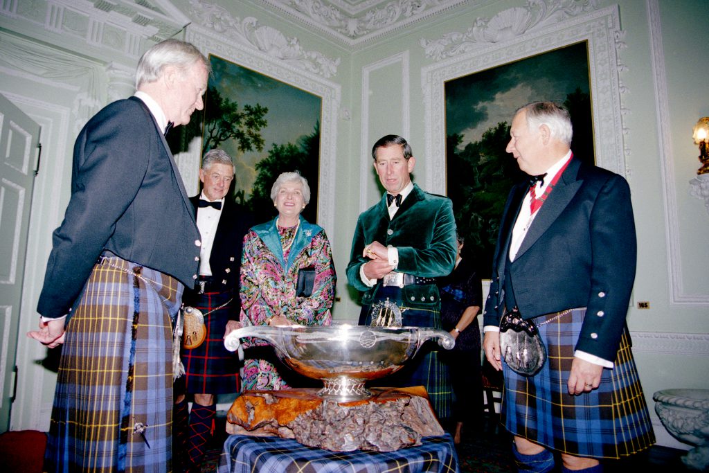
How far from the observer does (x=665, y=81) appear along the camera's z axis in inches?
161

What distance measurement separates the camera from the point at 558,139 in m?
1.69

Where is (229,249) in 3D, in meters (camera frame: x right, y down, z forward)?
(-0.88, 0.09, 3.16)

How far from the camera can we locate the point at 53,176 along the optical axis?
12.8 feet

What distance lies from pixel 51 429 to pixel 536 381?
1572 millimetres

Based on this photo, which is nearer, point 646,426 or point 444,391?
point 646,426

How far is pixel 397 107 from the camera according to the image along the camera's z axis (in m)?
6.01

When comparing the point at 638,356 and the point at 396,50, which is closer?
the point at 638,356

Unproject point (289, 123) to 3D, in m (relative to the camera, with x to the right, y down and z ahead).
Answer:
(-0.83, -1.43, 5.73)

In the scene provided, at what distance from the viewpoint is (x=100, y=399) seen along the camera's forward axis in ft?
4.17

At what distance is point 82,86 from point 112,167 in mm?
3315

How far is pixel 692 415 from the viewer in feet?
10.3

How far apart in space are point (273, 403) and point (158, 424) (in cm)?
36

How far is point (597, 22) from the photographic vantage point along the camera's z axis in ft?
14.8

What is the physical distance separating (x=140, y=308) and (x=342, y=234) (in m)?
4.86

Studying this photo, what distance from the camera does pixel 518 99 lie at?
4980 millimetres

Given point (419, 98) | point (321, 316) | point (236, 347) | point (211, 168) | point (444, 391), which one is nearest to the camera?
point (236, 347)

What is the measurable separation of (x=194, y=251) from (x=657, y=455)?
3.78 meters

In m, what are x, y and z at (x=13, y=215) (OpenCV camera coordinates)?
(-2.62, -0.17, 3.47)

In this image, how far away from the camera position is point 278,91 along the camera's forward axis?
5656 mm

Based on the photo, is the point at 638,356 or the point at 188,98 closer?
the point at 188,98

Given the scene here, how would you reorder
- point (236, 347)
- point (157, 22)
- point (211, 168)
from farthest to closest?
point (157, 22) → point (211, 168) → point (236, 347)

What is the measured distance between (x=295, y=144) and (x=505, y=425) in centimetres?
468
